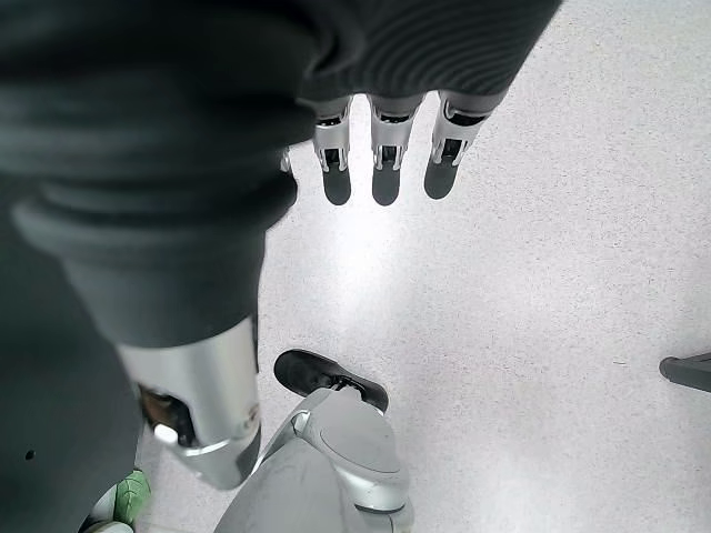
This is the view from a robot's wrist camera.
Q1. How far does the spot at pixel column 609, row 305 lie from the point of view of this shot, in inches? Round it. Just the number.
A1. 21

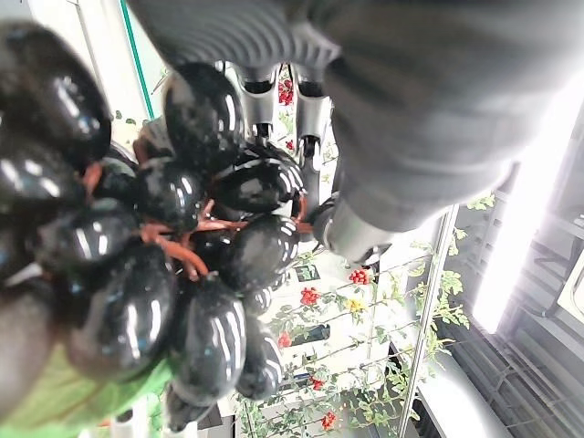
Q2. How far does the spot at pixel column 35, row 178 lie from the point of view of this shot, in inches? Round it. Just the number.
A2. 3

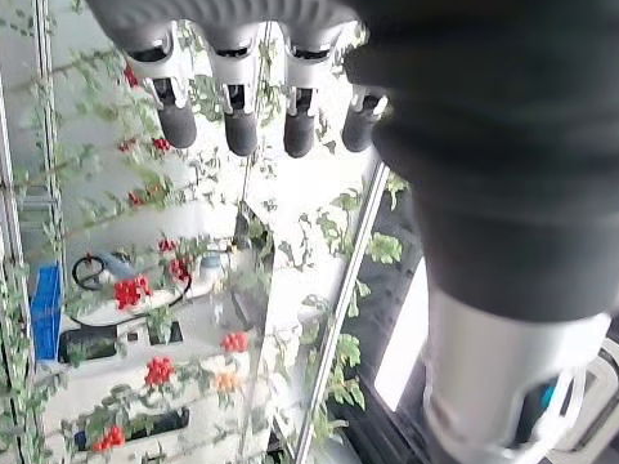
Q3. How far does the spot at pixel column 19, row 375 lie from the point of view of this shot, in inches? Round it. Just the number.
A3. 34

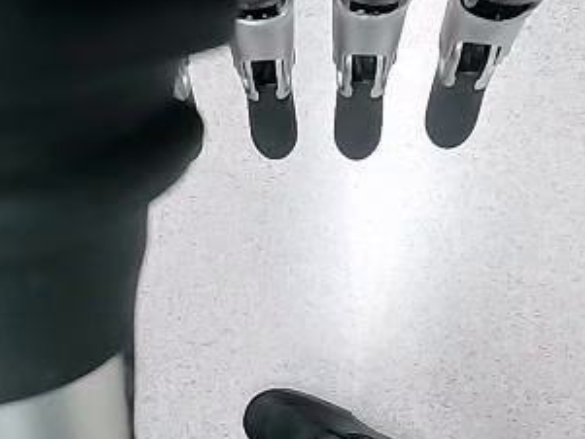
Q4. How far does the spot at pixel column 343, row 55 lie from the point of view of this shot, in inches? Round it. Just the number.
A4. 7

